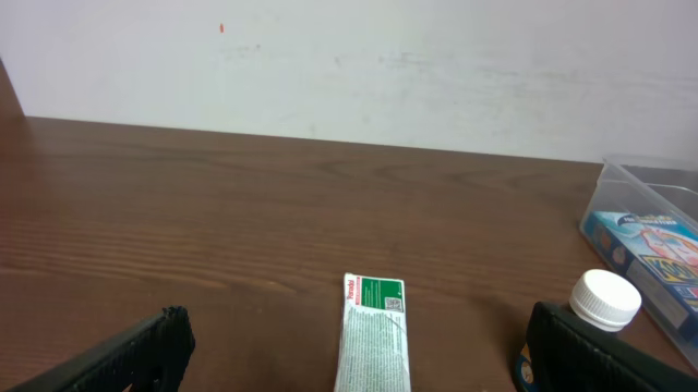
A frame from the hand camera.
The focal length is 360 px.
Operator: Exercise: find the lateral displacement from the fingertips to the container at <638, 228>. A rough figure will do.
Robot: Probably 29 centimetres to the right.
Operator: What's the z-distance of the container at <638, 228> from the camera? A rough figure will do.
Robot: Looks like 36 centimetres.
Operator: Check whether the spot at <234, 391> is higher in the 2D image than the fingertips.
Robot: No.
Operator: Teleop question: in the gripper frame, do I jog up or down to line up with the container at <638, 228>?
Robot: It's down.
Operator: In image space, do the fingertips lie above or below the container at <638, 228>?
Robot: The fingertips appear below the container at <638, 228> in the picture.
